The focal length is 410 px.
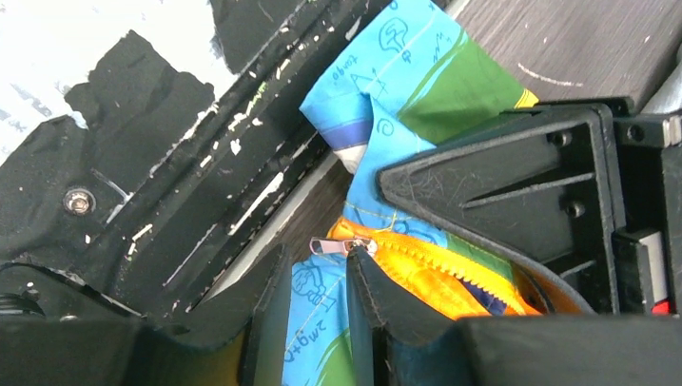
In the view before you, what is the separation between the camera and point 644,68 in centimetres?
37.0

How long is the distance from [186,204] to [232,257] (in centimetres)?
3.7

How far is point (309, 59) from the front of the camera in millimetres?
211

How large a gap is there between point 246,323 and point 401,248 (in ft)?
0.336

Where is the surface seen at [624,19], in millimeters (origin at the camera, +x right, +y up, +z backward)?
(229, 140, -342)

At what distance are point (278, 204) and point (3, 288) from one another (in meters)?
0.124

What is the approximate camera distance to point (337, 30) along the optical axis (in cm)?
21.6

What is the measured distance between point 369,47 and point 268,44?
0.159 feet

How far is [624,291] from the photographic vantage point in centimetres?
16.8

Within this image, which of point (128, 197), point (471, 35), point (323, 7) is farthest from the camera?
point (471, 35)

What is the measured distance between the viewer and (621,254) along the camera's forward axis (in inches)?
6.42

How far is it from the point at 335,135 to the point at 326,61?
62 mm

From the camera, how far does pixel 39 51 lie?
0.499 ft

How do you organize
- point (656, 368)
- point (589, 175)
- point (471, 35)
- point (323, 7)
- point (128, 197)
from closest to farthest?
1. point (656, 368)
2. point (589, 175)
3. point (128, 197)
4. point (323, 7)
5. point (471, 35)

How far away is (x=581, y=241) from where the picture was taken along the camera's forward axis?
172 millimetres

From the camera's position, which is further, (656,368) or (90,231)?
(90,231)

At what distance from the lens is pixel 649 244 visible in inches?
6.19

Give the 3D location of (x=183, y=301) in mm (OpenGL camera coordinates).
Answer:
(-80, -55, -203)

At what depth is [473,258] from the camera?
175 millimetres

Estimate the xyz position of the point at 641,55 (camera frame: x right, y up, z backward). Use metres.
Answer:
(0.259, 0.118, -0.364)

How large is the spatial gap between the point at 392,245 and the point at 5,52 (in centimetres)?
16.4

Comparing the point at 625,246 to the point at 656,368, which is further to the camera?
the point at 625,246

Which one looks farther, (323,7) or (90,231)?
(323,7)
